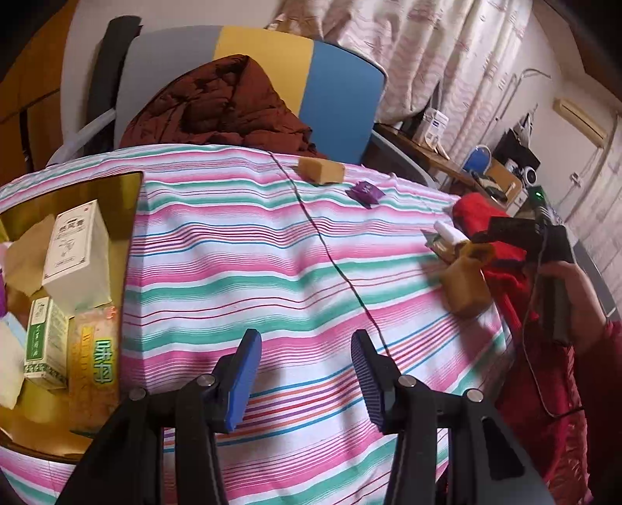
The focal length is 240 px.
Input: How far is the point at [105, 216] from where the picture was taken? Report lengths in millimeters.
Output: 211 millimetres.
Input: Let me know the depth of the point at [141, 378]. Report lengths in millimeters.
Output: 121 millimetres.
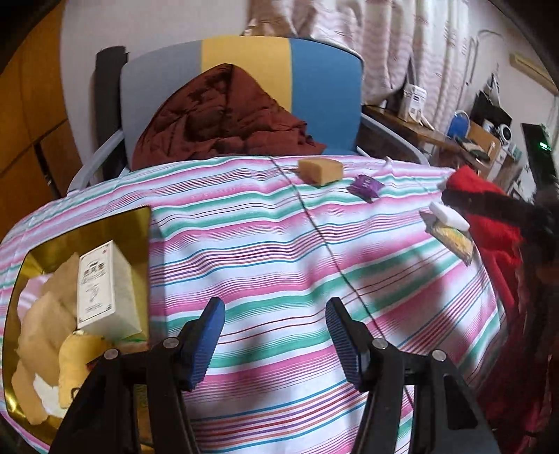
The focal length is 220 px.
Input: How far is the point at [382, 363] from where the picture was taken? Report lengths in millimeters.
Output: 62 millimetres.
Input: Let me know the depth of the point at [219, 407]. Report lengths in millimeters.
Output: 137 millimetres.
